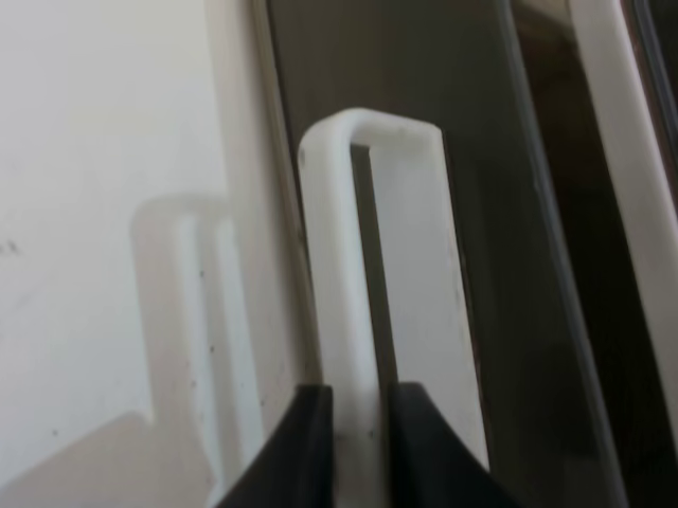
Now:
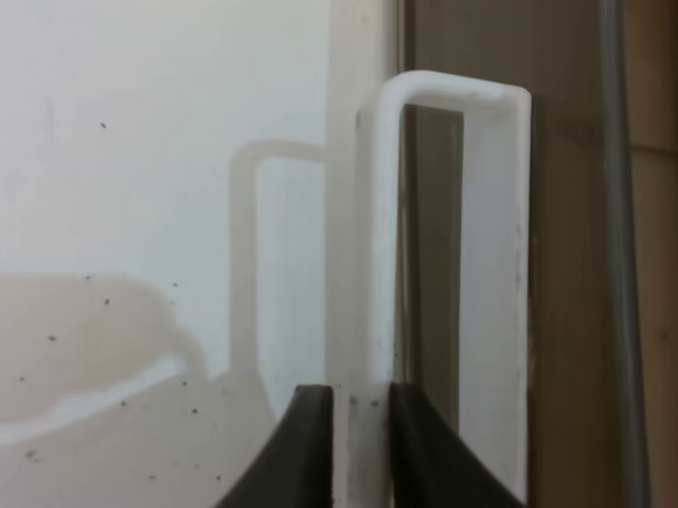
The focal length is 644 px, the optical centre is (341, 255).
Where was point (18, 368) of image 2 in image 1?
out of view
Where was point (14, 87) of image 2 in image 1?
out of view
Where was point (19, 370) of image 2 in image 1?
out of view
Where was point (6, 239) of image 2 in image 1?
out of view
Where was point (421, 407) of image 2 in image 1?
on the gripper
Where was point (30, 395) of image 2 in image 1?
out of view
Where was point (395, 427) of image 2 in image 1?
on the gripper
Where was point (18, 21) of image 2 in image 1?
out of view
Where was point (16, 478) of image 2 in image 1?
out of view
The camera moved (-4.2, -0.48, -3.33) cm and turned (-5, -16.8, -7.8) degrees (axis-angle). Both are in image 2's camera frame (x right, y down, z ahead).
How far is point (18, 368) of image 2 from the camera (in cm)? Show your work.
In image 1: out of view, so can't triangulate
Estimated depth ≈ 15.1 cm
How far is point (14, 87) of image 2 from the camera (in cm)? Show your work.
In image 1: out of view, so can't triangulate
Estimated depth ≈ 15.2 cm
